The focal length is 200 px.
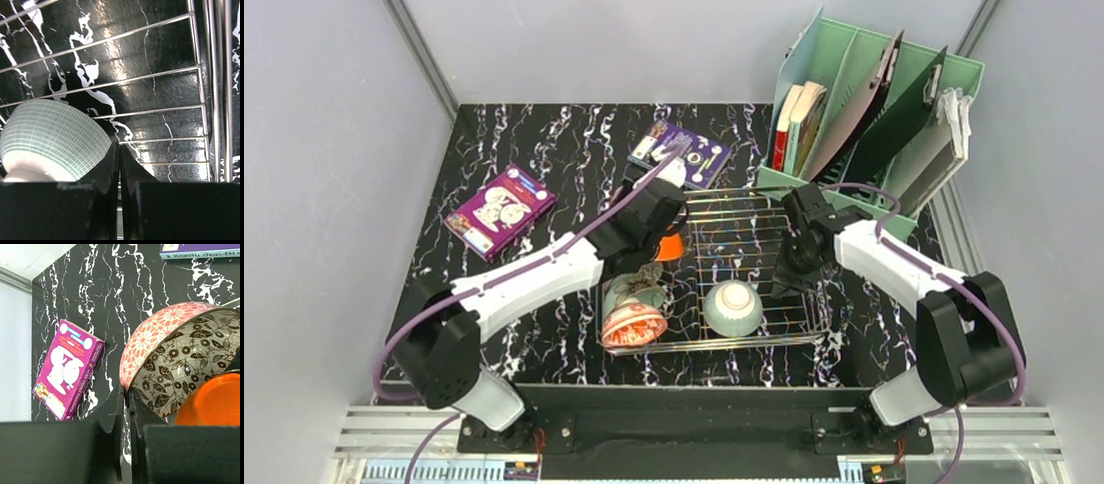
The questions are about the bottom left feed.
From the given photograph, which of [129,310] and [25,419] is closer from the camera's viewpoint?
[129,310]

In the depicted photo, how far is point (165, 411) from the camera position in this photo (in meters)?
0.201

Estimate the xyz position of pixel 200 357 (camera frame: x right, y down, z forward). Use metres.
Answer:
(0.087, -0.007, 0.205)

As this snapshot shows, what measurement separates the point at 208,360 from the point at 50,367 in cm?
37.2

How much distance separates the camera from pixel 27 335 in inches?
23.91

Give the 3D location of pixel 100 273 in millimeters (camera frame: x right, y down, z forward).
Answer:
(-45, -206, 449)

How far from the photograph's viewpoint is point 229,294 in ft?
0.897

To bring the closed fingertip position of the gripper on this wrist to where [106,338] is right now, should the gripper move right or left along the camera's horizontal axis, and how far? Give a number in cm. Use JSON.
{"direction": "left", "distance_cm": 3.4}

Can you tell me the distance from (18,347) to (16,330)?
0.170 ft

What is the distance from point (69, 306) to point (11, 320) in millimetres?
203

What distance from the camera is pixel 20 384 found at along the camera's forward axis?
22.03 inches

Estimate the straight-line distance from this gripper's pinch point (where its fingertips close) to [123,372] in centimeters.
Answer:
1.5

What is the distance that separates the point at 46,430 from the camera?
3.4 centimetres

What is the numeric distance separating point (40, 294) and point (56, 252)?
0.416ft

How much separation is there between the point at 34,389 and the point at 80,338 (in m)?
0.186

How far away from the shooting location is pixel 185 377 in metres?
0.210

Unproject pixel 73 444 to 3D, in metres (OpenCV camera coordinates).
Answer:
(-0.008, 0.015, 0.036)

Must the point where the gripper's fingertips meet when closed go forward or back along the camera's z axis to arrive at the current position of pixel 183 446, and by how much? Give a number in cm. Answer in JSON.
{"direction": "back", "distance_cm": 11.5}

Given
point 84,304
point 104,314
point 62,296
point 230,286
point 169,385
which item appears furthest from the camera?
point 62,296

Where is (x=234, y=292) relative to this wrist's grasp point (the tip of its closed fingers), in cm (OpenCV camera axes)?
(15.8, -12.4, 12.1)

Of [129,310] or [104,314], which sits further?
[104,314]

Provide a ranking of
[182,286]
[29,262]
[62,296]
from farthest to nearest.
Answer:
[29,262]
[62,296]
[182,286]

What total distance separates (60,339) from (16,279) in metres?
0.307

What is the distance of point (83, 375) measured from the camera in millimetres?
408

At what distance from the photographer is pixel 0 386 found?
51.8 cm

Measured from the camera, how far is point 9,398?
1.735ft
